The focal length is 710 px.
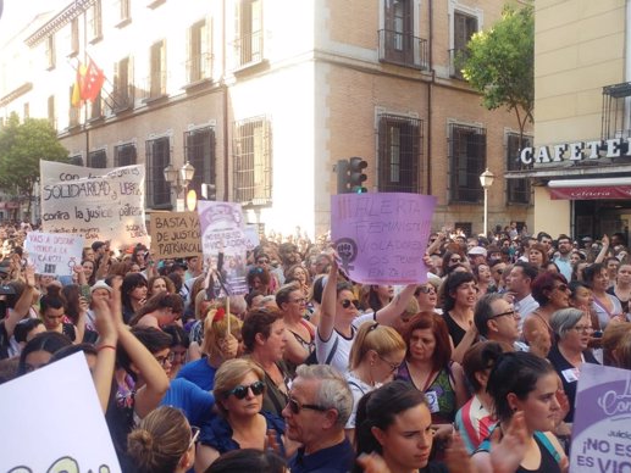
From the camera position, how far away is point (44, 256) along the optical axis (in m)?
7.88

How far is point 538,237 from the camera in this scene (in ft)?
45.3

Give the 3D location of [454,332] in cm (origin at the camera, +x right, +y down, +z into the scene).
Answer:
(102, 70, 520)

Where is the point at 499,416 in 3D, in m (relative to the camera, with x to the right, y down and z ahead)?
(0.81, 0.79, 3.12)

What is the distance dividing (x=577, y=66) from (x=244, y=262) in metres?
11.8

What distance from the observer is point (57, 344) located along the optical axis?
3778mm

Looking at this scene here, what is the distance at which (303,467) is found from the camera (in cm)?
302

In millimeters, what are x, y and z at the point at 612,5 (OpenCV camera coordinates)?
(6091, -4750, 14539)

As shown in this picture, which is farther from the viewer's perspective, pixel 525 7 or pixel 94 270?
pixel 525 7

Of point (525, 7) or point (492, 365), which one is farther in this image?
point (525, 7)

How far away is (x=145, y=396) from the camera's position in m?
3.31

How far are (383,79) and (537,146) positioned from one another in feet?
21.4

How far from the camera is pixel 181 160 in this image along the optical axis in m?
25.2

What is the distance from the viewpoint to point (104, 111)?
103ft

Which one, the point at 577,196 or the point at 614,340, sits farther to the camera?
the point at 577,196

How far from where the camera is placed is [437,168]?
2262 centimetres

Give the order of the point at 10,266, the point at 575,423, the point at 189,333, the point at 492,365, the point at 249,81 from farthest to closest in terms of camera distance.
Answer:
the point at 249,81 → the point at 10,266 → the point at 189,333 → the point at 492,365 → the point at 575,423

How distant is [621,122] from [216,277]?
11392mm

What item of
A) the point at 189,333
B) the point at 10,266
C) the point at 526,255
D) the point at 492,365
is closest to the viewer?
the point at 492,365

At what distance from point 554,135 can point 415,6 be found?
316 inches

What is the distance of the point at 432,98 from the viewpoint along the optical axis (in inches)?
889

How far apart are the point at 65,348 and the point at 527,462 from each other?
2179 millimetres

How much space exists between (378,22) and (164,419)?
19.6 meters
